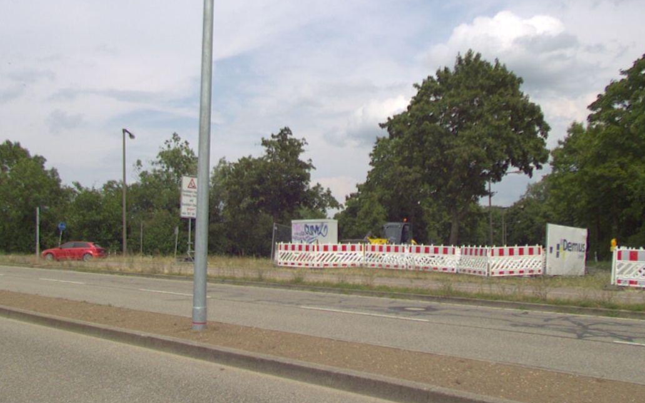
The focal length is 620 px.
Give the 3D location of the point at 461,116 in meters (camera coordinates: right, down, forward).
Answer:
(9.04, -5.42, 41.50)

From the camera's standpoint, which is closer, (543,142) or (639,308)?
(639,308)

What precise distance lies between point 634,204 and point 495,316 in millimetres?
39280

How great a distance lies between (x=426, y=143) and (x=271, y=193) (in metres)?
11.5

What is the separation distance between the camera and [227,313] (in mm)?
11782

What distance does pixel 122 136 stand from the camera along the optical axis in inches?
1465

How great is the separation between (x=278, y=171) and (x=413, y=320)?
34.9 meters

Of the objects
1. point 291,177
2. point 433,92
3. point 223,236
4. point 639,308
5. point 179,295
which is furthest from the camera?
point 223,236

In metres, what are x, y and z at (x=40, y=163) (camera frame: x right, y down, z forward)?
(-26.54, -3.50, 57.42)

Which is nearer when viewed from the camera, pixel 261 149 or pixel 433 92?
pixel 433 92

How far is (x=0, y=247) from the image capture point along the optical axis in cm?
5380

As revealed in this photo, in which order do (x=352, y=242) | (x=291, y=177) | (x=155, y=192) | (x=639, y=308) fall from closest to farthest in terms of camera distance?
(x=639, y=308), (x=352, y=242), (x=291, y=177), (x=155, y=192)

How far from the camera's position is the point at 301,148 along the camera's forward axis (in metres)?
48.2

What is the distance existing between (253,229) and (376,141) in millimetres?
18997

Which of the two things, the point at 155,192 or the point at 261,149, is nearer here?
the point at 261,149

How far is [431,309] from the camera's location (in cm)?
1347

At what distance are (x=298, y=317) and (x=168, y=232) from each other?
4106cm

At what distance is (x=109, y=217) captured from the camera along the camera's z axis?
50566mm

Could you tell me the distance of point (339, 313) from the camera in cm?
1189

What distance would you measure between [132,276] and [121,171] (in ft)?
47.6

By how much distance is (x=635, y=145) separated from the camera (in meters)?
43.0

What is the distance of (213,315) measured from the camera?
11.3 m

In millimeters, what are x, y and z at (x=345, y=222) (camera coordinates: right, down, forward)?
(2684, 2456, 75049)
